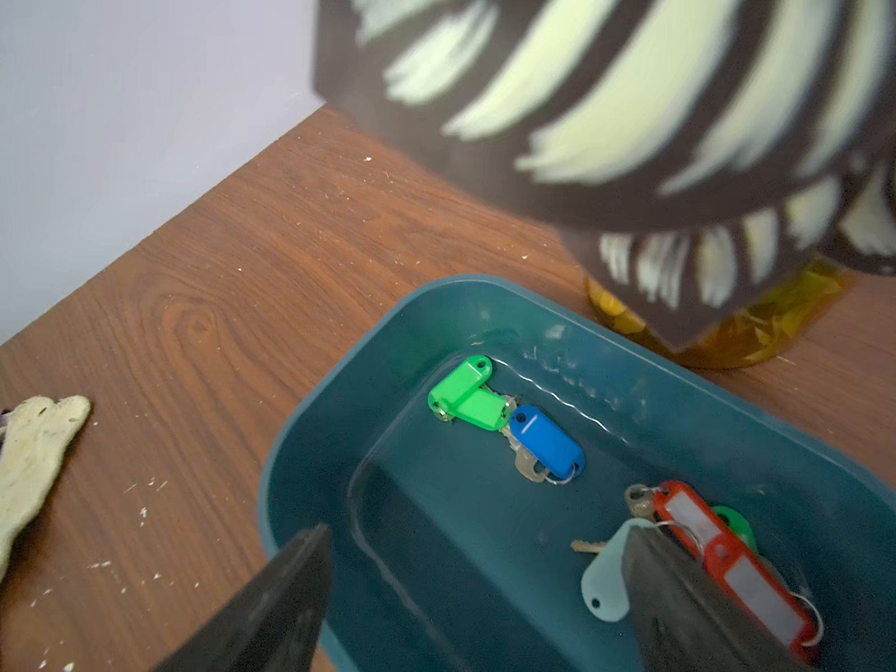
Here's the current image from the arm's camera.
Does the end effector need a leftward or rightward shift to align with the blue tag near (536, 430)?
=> right
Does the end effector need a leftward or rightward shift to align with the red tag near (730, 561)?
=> right
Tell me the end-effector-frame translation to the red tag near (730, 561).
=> right 12.4 cm, down 7.7 cm and forward 5.1 cm
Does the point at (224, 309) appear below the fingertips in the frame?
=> no
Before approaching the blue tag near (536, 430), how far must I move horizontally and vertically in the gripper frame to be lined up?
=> right 4.5 cm and down 5.8 cm
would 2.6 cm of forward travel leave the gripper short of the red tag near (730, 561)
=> yes
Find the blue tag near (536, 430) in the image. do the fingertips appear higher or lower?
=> lower
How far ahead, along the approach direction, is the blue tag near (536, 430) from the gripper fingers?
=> 11.4 cm
